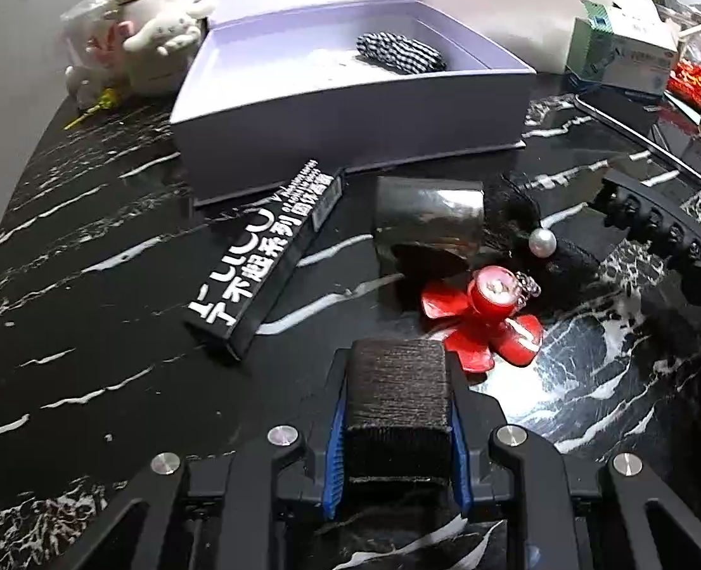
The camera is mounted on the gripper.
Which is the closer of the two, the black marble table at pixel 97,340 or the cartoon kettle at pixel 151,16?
The black marble table.
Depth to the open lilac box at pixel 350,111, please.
19.9 cm.
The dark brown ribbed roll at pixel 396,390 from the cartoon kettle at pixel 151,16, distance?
38.3 cm.
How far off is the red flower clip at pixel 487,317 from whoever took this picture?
13.9 cm.
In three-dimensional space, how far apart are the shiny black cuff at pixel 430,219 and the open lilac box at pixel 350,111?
9.4 cm.
